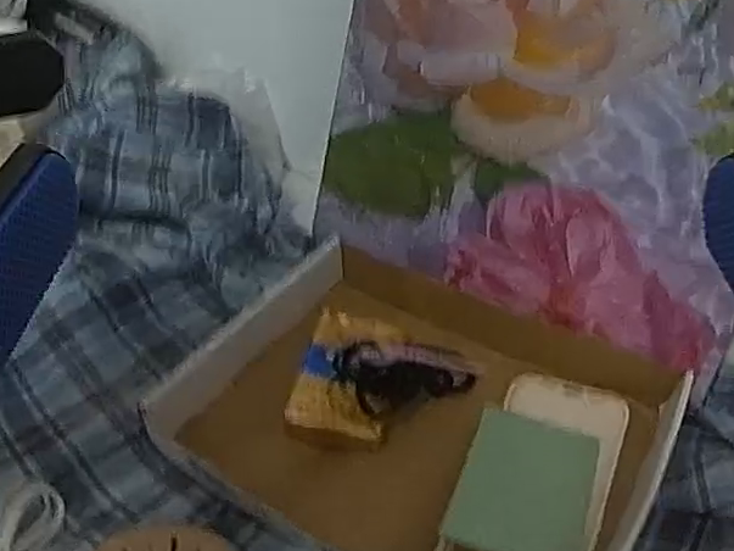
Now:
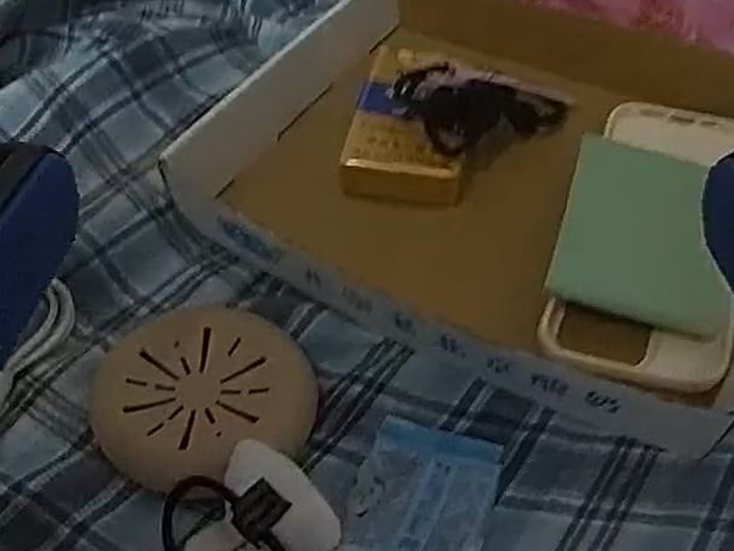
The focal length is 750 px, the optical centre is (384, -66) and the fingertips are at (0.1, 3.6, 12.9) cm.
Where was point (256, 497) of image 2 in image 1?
out of view
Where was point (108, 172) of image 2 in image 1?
[89, 389]
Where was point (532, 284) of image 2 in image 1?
[429, 526]
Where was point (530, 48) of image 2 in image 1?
[451, 319]
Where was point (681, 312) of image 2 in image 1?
out of view
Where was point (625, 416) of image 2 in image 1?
out of view
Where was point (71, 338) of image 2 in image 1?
[64, 532]
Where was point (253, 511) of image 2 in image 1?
out of view
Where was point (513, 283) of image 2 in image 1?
[413, 525]
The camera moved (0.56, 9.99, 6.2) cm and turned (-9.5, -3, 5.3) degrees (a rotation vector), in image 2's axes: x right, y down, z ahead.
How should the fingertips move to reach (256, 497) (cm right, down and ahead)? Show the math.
In image 1: out of view, so can't triangulate
Depth by eye ≈ 16.6 cm
Right of the camera ≈ -3.6 cm
Down from the camera ≈ 15.9 cm
From the fingertips = (right, down, depth) − fingertips = (-3.6, 15.9, 16.6) − (0.1, 3.6, 12.9) = (-3.7, 12.3, 3.7) cm
Would the fingertips close on that exact spot? no
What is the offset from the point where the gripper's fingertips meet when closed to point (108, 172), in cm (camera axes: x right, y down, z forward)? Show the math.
In image 1: (89, 389)
Lens distortion: too large to triangulate
Depth by eye ≈ 34.4 cm
Right of the camera ≈ -13.8 cm
Down from the camera ≈ 11.9 cm
From the fingertips = (right, down, depth) − fingertips = (-13.8, 11.9, 34.4) − (0.1, 3.6, 12.9) = (-13.9, 8.3, 21.5) cm
Would the fingertips close on that exact spot? no
